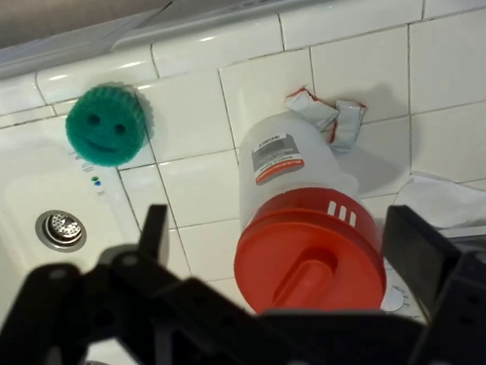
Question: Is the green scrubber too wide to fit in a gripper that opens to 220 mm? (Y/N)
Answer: N

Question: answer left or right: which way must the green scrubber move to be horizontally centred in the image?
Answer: right

